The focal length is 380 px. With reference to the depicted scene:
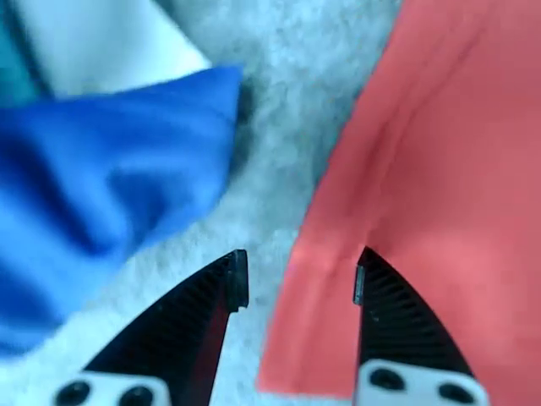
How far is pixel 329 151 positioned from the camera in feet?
0.372

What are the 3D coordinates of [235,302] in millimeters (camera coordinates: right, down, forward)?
(-8, 32, 118)

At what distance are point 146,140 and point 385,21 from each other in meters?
0.066

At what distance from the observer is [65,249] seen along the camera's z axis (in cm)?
6.9

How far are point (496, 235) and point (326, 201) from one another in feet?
0.200

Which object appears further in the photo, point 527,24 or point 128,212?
point 527,24

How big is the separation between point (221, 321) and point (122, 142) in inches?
2.34

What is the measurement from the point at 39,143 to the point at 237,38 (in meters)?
0.052

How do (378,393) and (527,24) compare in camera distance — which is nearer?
(378,393)

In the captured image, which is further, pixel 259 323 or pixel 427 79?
pixel 259 323

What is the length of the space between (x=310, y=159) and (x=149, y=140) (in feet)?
0.177

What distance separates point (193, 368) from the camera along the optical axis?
0.081m

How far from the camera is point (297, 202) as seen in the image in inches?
4.83

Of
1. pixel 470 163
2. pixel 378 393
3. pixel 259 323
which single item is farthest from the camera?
pixel 259 323

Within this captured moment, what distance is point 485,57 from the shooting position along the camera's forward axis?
0.329 ft

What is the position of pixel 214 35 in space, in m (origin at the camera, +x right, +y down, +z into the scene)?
(-0.012, -0.040, 0.096)

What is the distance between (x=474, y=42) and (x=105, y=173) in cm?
9.4

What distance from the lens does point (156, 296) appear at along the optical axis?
0.465 ft

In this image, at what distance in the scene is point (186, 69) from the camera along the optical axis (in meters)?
0.098

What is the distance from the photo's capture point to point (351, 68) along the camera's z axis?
3.99 inches

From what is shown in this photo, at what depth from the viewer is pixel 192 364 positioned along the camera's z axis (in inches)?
3.20

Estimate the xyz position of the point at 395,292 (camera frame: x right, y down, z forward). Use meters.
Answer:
(0.037, 0.026, 0.106)

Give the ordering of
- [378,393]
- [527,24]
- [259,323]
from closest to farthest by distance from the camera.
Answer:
[378,393]
[527,24]
[259,323]
